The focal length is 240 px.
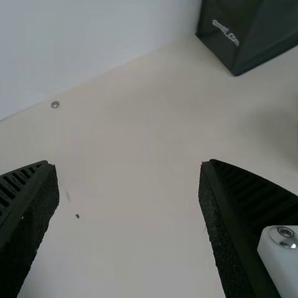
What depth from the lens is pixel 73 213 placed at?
14.31 inches

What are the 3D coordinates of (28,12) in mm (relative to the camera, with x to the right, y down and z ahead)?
(-155, -176, 303)

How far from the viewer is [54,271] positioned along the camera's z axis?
335mm

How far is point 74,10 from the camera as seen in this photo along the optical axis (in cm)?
33.1

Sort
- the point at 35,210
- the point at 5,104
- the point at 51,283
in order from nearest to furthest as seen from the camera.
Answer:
the point at 35,210 → the point at 51,283 → the point at 5,104

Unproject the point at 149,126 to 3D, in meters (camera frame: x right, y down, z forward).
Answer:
(0.002, -0.038, 0.415)

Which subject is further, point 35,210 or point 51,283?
point 51,283

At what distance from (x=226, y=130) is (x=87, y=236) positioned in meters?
0.28

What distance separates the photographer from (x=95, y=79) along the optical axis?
45.4 centimetres

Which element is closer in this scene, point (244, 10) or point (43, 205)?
point (43, 205)

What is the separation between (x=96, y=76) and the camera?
456mm

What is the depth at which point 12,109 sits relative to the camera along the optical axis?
0.42 meters

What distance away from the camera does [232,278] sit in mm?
76

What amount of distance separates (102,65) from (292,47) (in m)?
0.37

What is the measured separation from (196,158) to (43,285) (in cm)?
28.7

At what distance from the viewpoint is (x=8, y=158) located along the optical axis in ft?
1.31

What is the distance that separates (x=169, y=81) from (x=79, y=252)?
12.76 inches

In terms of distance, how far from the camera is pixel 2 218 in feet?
0.26

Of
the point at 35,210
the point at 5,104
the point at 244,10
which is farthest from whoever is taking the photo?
the point at 5,104

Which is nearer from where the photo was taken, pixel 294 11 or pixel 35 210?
pixel 35 210

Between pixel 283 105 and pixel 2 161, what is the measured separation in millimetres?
490

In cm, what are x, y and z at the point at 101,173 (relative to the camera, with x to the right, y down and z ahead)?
(-7.6, 3.9, 38.6)
